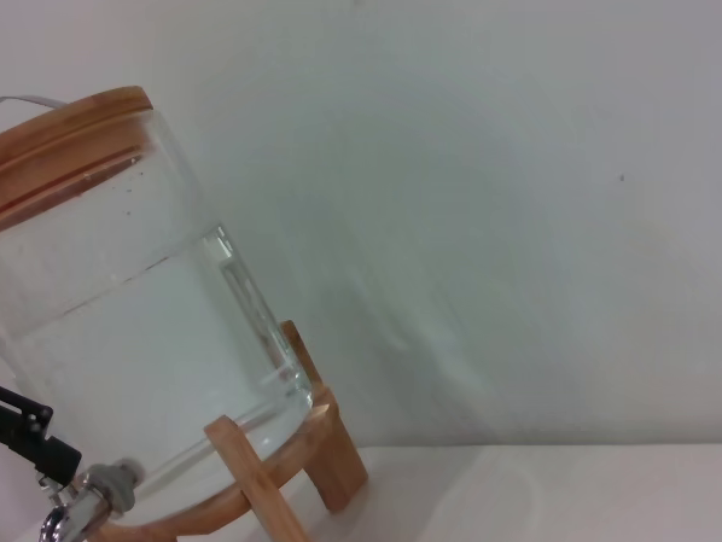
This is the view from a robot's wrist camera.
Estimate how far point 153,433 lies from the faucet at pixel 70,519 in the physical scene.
It's about 6.0 centimeters.
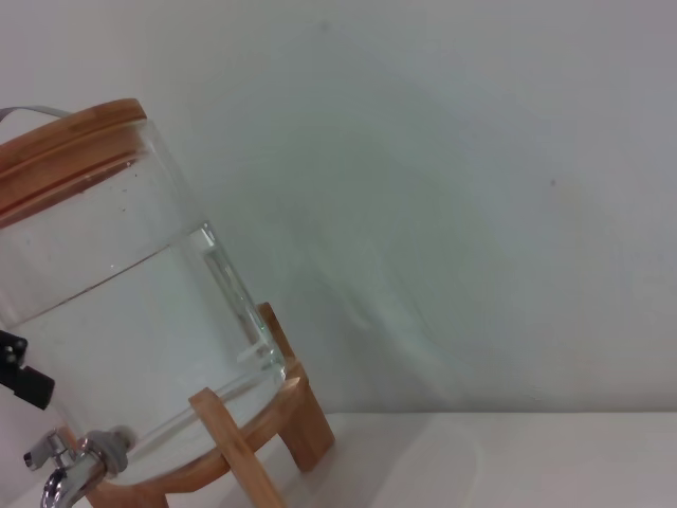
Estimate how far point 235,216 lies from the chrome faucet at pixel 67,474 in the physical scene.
It's about 26.4 centimeters.
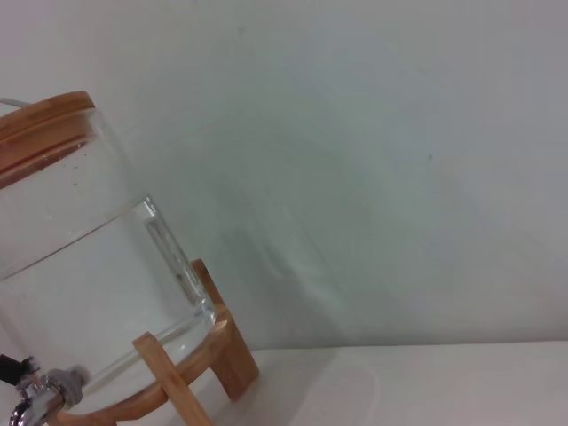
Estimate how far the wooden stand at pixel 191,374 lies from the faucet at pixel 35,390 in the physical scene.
It's about 11.3 centimeters.
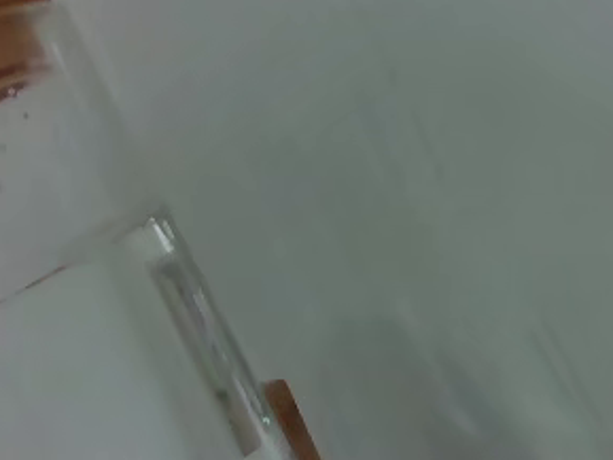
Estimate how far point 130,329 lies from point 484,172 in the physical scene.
It's about 14.7 centimeters.
